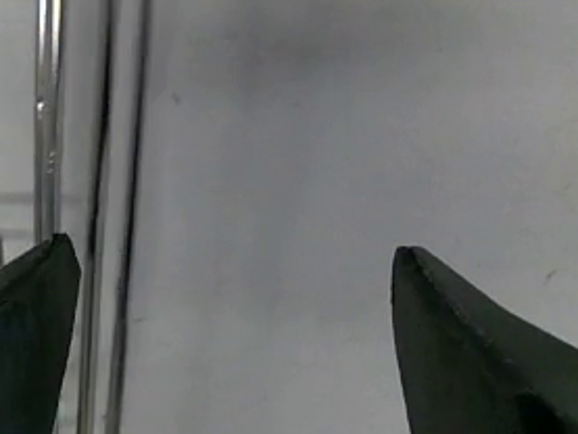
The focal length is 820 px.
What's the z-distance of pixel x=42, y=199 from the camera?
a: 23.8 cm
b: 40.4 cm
a: 23.8 cm
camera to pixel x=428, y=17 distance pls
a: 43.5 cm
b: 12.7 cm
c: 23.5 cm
c: 23.5 cm
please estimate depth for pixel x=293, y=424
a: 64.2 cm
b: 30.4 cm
b: 30.4 cm
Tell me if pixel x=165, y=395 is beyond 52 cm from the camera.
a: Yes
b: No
b: No
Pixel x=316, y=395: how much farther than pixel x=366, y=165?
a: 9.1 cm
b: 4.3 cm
b: 4.3 cm
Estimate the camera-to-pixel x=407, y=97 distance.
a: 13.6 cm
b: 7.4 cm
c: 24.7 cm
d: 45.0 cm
c: 24.7 cm
